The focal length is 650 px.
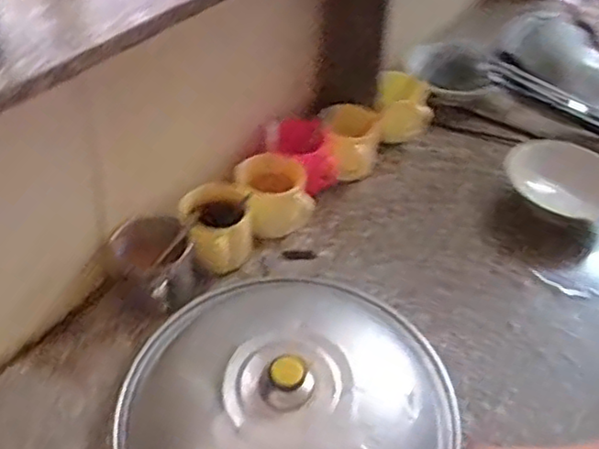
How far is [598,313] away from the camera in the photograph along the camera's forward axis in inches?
38.70

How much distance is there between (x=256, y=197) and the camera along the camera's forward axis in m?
0.986

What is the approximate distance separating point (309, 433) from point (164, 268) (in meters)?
0.289

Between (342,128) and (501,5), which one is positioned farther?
(501,5)

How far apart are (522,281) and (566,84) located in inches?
23.63

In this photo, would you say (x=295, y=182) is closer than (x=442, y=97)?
Yes

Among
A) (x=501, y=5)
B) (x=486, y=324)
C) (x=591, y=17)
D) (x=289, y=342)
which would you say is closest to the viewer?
(x=289, y=342)

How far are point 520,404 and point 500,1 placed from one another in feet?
4.030

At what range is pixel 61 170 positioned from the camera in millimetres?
911

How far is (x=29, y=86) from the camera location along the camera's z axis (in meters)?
0.526

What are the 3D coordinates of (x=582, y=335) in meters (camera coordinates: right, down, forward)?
(0.419, 0.165, 0.951)

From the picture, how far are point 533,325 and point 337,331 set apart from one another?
321 millimetres

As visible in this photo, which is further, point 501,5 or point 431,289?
point 501,5

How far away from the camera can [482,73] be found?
4.293 feet

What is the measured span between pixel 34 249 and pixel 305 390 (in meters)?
0.460

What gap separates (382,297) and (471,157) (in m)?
0.445

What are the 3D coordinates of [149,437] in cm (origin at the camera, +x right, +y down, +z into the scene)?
(-15.5, 22.2, 67.6)

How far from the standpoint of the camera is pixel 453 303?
96.7 cm

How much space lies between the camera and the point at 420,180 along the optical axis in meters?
1.140

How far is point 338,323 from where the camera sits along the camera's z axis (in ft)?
2.775

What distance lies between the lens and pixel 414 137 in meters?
1.208

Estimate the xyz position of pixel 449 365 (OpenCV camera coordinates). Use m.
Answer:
(0.205, 0.193, 0.885)

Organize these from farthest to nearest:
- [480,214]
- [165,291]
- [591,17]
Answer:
[591,17], [480,214], [165,291]
